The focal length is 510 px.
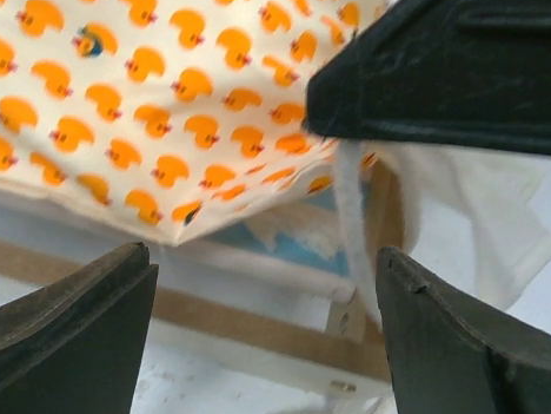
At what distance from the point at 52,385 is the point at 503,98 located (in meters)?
0.096

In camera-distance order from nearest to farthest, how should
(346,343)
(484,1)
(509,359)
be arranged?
(509,359)
(484,1)
(346,343)

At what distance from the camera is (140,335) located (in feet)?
0.446

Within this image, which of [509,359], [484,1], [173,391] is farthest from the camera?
[173,391]

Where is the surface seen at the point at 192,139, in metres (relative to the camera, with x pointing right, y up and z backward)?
(-0.037, 0.030, -0.227)

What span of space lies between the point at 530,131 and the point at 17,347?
96 mm

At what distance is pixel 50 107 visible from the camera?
19.5cm

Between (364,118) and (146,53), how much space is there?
0.452ft

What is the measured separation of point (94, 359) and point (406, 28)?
90 millimetres

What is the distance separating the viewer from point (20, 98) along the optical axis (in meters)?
0.190

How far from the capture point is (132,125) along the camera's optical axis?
0.219m

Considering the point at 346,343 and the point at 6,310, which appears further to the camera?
the point at 346,343

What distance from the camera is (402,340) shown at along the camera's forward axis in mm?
116

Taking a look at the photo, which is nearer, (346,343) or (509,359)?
(509,359)

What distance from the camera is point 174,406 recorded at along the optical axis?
311 millimetres

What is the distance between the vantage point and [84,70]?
20.8cm

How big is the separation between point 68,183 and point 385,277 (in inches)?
5.37

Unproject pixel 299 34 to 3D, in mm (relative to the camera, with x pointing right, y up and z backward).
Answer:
(11, 76, -222)

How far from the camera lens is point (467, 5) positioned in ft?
0.302

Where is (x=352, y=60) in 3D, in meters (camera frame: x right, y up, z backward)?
(0.015, 0.029, -0.099)

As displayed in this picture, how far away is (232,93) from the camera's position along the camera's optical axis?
214mm

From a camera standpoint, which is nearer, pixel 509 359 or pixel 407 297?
pixel 509 359
